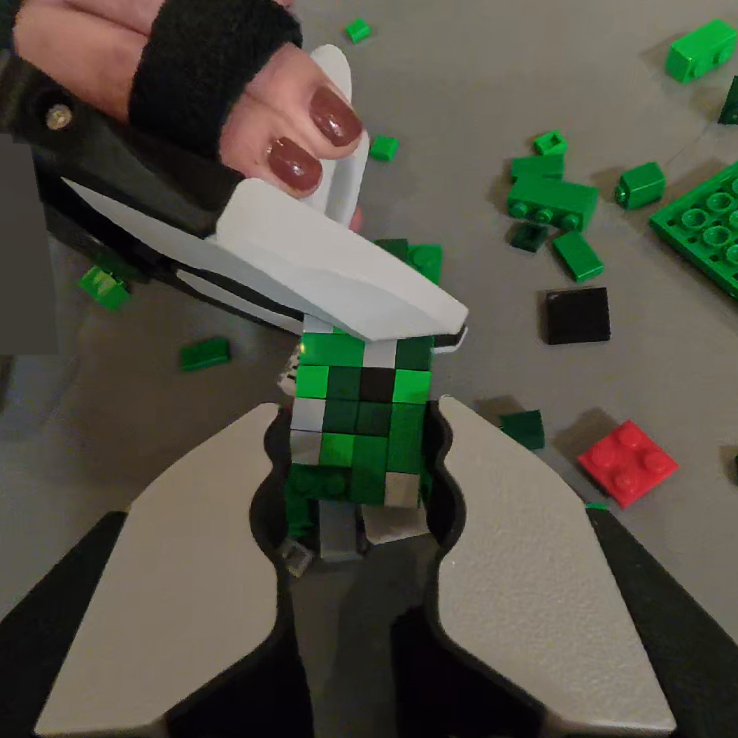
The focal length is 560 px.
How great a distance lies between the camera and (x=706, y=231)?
0.160 meters

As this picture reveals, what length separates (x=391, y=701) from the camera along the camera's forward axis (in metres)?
0.126

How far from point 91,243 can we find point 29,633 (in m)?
0.135

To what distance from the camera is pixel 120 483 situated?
177 millimetres

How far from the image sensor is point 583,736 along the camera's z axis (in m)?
0.057

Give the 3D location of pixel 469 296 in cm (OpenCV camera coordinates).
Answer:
(3.0, -2.1, 17.8)

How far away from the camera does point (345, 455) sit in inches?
5.10

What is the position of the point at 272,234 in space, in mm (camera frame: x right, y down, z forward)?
(-20, -26, 121)

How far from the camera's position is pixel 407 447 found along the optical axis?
0.419 feet

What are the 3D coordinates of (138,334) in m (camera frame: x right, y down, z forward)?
(-0.084, -0.011, 0.208)

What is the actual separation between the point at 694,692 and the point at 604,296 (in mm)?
118

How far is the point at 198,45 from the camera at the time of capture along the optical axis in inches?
4.83

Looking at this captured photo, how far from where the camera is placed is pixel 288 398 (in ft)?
0.580

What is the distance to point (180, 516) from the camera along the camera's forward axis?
0.089 m
